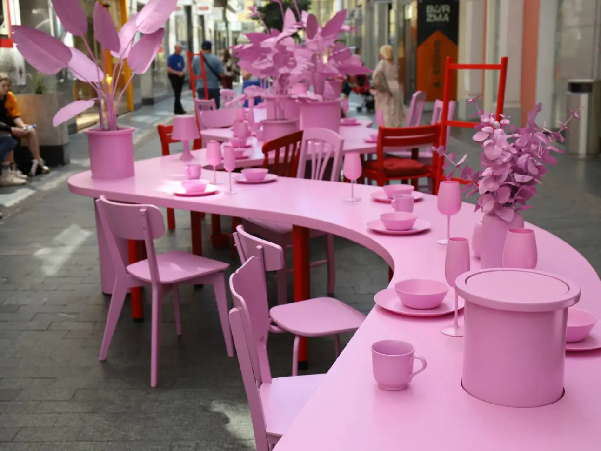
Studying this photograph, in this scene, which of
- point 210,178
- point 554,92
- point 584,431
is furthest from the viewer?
point 554,92

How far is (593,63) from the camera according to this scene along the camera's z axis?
9752 millimetres

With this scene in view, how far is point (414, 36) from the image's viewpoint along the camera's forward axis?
17.5m

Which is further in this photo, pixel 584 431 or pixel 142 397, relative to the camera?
pixel 142 397

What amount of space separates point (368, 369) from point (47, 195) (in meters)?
6.81

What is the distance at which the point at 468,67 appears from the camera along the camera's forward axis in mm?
3954

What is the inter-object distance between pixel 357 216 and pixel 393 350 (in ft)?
5.26

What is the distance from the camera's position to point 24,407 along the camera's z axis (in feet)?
10.3

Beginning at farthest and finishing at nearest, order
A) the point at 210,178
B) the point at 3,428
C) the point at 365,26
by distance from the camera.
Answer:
the point at 365,26, the point at 210,178, the point at 3,428

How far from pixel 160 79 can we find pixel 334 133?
18.5 meters

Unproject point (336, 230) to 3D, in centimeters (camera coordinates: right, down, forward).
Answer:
(15, 2, 303)

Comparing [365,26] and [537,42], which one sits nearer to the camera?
[537,42]

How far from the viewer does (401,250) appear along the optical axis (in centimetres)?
258

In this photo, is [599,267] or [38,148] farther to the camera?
[38,148]

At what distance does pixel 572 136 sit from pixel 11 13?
755 centimetres

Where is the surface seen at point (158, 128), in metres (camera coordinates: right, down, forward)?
(-1.11, -0.76, 5.89)

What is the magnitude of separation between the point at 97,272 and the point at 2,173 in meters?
3.94

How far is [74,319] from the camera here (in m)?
4.19

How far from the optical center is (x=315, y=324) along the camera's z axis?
9.15 feet

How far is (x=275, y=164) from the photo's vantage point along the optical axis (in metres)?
4.62

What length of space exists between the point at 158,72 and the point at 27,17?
1183 centimetres

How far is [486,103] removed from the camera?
14.0m

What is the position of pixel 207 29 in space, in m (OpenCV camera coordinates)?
(-4.97, -10.50, 40.09)
